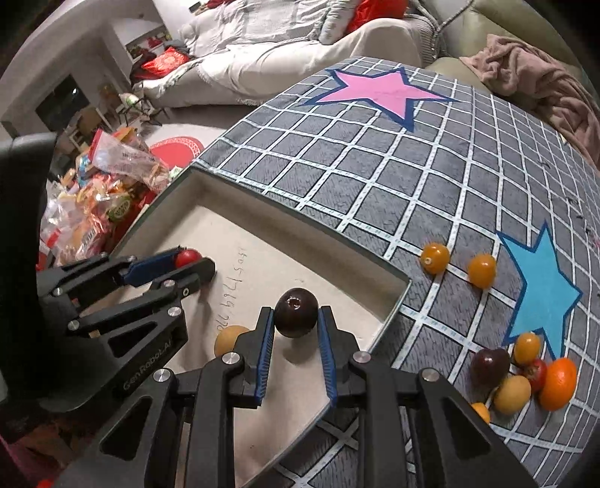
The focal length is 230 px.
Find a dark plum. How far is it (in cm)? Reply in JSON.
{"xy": [296, 312], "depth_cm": 11.5}
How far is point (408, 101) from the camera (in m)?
0.234
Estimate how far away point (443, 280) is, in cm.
13.0
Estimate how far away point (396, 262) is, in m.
0.145
